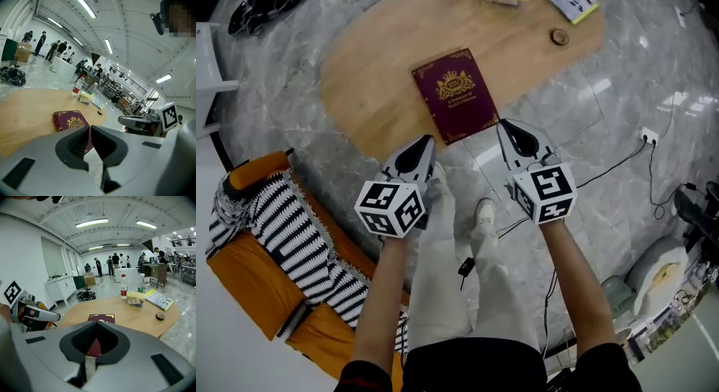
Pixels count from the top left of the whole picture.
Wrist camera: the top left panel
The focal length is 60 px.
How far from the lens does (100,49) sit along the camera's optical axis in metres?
3.635

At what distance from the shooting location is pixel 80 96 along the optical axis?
1.709 feet

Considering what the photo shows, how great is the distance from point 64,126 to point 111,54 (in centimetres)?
480.7

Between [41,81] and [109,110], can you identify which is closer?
[41,81]

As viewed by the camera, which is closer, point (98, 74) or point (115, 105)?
point (98, 74)

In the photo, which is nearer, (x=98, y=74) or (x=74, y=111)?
(x=74, y=111)

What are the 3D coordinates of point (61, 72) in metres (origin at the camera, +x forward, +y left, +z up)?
(1.988, 1.482, 1.093)

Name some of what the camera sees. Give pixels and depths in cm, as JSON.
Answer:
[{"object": "book", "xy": [69, 119], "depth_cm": 24.5}]

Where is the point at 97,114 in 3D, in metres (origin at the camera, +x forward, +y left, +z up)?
(0.548, 0.004, -0.158)

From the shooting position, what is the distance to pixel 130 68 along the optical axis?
371.7cm

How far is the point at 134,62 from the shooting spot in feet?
9.067

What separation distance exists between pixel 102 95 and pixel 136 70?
9.514 feet

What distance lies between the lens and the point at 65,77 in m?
2.164

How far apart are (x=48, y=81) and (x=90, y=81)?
4.929ft

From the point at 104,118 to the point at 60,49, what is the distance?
4.415 meters

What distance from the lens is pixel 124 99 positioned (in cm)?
355.4

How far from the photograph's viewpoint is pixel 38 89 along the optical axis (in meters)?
0.279

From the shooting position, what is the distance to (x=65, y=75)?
87.01 inches
